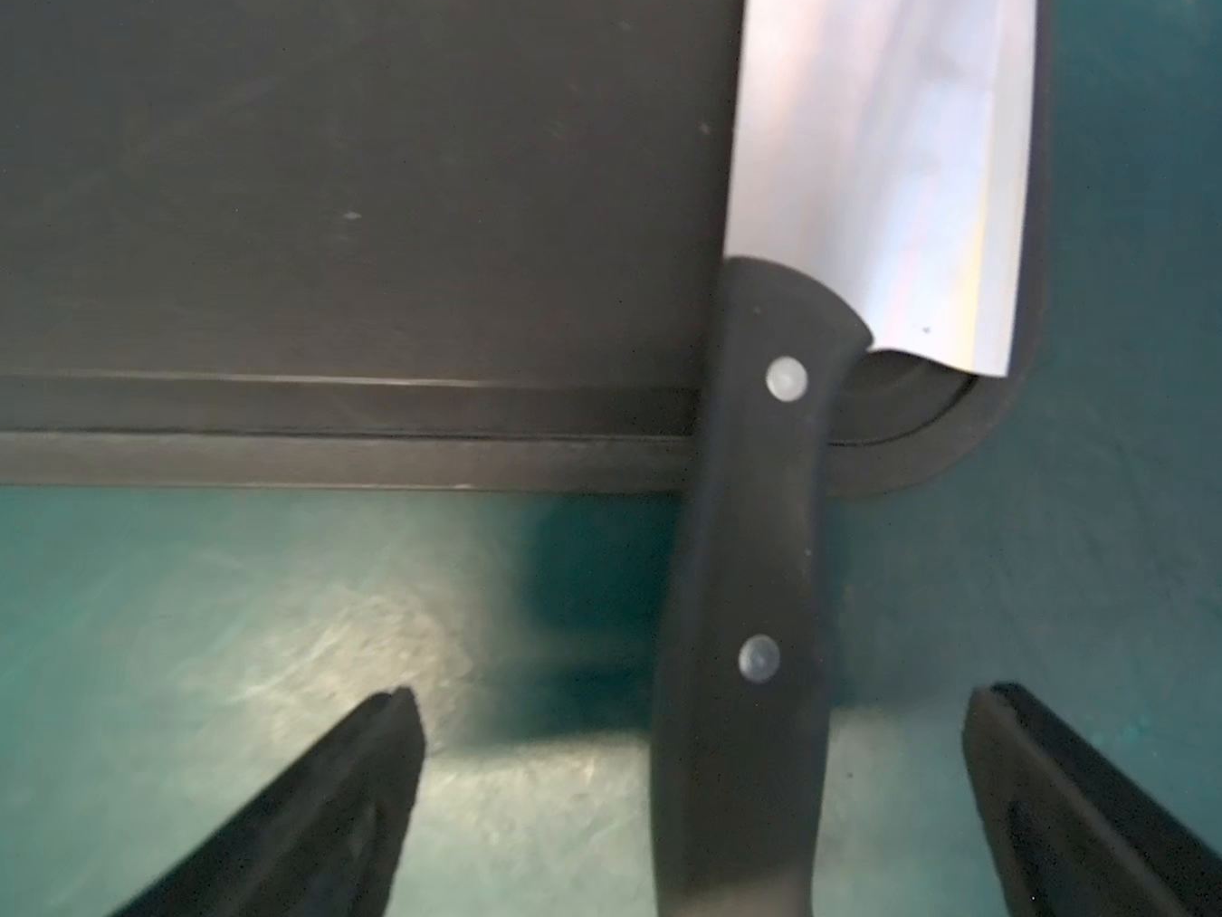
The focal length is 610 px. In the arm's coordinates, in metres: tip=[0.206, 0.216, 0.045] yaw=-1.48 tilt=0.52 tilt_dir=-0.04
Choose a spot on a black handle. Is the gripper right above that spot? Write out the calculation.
Black handle: pixel (744, 649)
Spot straight below the gripper: (676, 710)
Gap right in the image ≈ 0.012 m
Gap up in the image ≈ 0.009 m
Image right, in the arm's axes = (cos(yaw), sin(yaw)) = (cos(-1.48), sin(-1.48)) = (0.091, -0.996)
Image up, in the arm's axes = (-sin(yaw), cos(yaw)) = (0.996, 0.091)
Move = gap right · image right + gap up · image up = 0.012 · (0.091, -0.996) + 0.009 · (0.996, 0.091) = (0.010, -0.011) m
Target = tip + move = (0.206, 0.216) + (0.010, -0.011) = (0.216, 0.205) m
Length of the move = √(0.010² + (-0.011)²) = 0.015 m
Lined up (within 0.02 m)? 0.015 < 0.02, so yes
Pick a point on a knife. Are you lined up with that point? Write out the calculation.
Knife: pixel (889, 26)
Spot straight below the gripper: (676, 710)
Gap right in the image ≈ 0.047 m
Gap up in the image ≈ 0.128 m
Image right, in the arm's axes = (cos(yaw), sin(yaw)) = (cos(-1.48), sin(-1.48)) = (0.091, -0.996)
Image up, in the arm's axes = (-sin(yaw), cos(yaw)) = (0.996, 0.091)
Move = gap right · image right + gap up · image up = 0.047 · (0.091, -0.996) + 0.128 · (0.996, 0.091) = (0.132, -0.035) m
Target = tip + move = (0.206, 0.216) + (0.132, -0.035) = (0.338, 0.181) m
Length of the move = √(0.132² + (-0.035)²) = 0.137 m
Lined up (within 0.02 m)? 0.137 ≥ 0.02, so no
